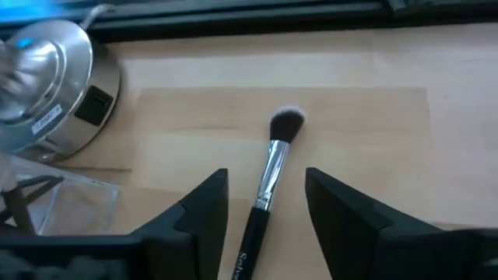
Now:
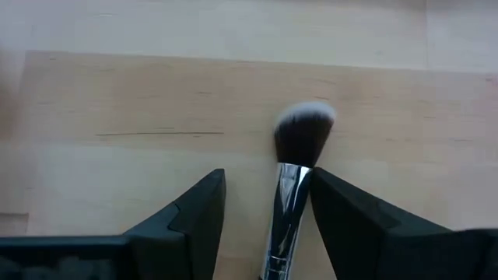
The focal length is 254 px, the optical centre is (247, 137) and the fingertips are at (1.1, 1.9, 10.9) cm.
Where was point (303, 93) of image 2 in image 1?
[288, 103]
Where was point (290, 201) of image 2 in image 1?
[274, 160]
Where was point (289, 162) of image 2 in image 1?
[274, 139]
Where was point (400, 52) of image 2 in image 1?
[355, 77]
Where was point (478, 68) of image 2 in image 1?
[412, 85]
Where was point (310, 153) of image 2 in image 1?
[288, 135]
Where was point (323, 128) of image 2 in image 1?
[297, 120]
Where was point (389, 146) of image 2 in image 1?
[347, 135]
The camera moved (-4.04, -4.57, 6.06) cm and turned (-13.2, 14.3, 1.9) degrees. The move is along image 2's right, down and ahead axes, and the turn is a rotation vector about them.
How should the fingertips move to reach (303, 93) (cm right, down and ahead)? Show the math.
Match in image 1: (288, 103)
Lens distortion: small
Without the rotation = (288, 103) rotated by (13.2, -14.3, -1.9) degrees = (222, 40)
Shift in x = 222 - 303 = -81 px
Pixels from centre = 222 - 247 = -25 px
Depth = (focal length * move right - pixels from centre * move ahead) / shift = (254 * (-4.04) - (-25) * 6.06) / (-81) = (-1026.16 - (-151.5)) / (-81) = -874.66 / (-81) = 10.8 cm
Right of the camera = (x - centre x) * depth / focal length = (303 - 247) * 10.8 / 254 = 2.4 cm
Down from the camera = (y - centre y) * depth / focal length = (93 - 137) * 10.8 / 254 = -1.9 cm
From the fingertips = (right, down, depth) - fingertips = (2.4, -1.9, 10.8) - (1.1, 1.9, 10.9) = (1.3, -3.8, -0.1) cm
Between the fingers? no
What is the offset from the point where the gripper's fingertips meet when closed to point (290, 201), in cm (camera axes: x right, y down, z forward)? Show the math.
Match in image 1: (274, 160)
Lens distortion: small
Without the rotation = (274, 160) rotated by (13.2, -14.3, -1.9) degrees = (210, 101)
Shift in y = 101 - 201 = -100 px
Pixels from centre = 101 - 137 = -36 px
Depth = (focal length * move down - pixels from centre * move ahead) / shift = (254 * (-4.57) - (-36) * 6.06) / (-100) = (-1160.78 - (-218.16)) / (-100) = -942.62 / (-100) = 9.4 cm
Right of the camera = (x - centre x) * depth / focal length = (290 - 247) * 9.4 / 254 = 1.6 cm
Down from the camera = (y - centre y) * depth / focal length = (201 - 137) * 9.4 / 254 = 2.4 cm
From the fingertips = (right, down, depth) - fingertips = (1.6, 2.4, 9.4) - (1.1, 1.9, 10.9) = (0.5, 0.5, -1.5) cm
Between the fingers? yes
